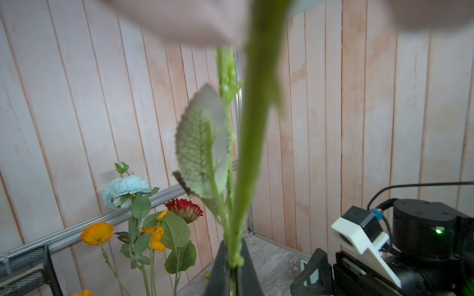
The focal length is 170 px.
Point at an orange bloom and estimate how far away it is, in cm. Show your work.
Position in the image: (97, 232)
Edges: (93, 224), (100, 241)
Apparent span = sqrt((100 - 93)^2 + (241 - 224)^2) = 18 px
Actual span ≈ 4.1 cm
Depth = focal length * actual span / apparent span = 170 * 4.1 / 18 = 38.7 cm
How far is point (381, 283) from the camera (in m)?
0.205
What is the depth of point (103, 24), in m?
0.470
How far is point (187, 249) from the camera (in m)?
0.382
